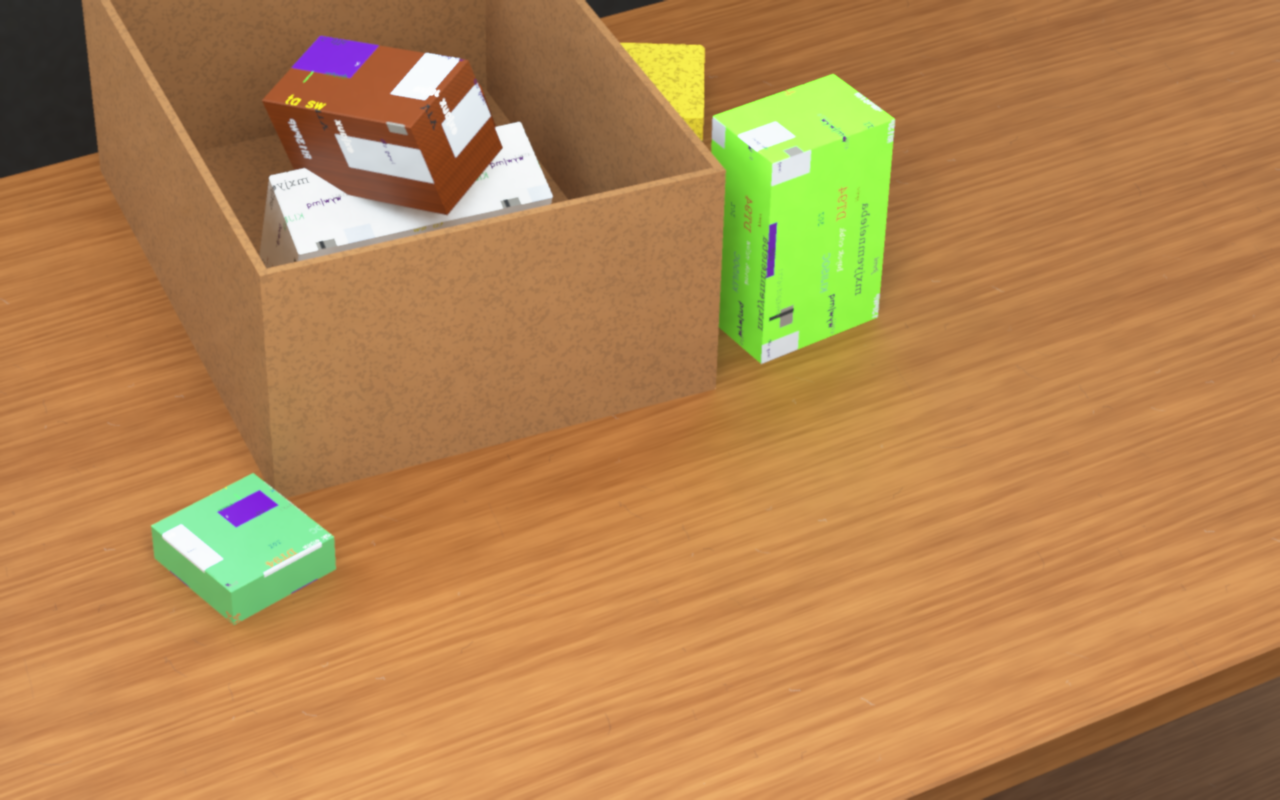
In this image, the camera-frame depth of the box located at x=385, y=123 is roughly 1.81 meters.
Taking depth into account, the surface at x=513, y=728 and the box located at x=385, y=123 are 0.40 meters apart.
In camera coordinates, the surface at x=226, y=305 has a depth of 1.82 meters.
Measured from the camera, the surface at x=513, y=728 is 1.66 meters away.
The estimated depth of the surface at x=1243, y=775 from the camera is 2.61 meters.
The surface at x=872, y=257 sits 1.95 meters from the camera.
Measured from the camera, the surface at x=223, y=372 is 1.87 meters away.
